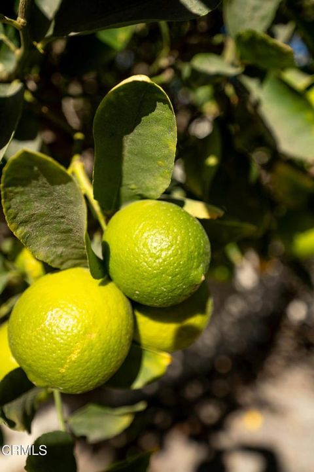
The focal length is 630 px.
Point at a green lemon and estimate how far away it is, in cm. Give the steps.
Pixel: (71, 330)
Endpoints: (16, 359), (127, 300)
Apparent size = √((127 - 16)² + (359 - 300)²) = 126 px
Physical size ≈ 6.4 cm
Depth = focal length · physical size / apparent size = 630 · 6.4 / 126 = 32.0 cm
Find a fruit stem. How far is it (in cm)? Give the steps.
Pixel: (86, 188)
Endpoints: (72, 157), (104, 230)
Apparent size = √((104 - 72)² + (230 - 157)²) = 80 px
Physical size ≈ 4.6 cm
Depth = focal length · physical size / apparent size = 630 · 4.6 / 80 = 36.2 cm
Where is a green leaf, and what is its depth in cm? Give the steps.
Pixel: (133, 143)
Endpoints: (116, 209), (143, 75)
Apparent size = √((143 - 116)² + (209 - 75)²) = 137 px
Physical size ≈ 7.0 cm
Depth = focal length · physical size / apparent size = 630 · 7.0 / 137 = 32.2 cm
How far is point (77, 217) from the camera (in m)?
0.314
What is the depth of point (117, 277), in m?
0.334
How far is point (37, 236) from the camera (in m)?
0.310
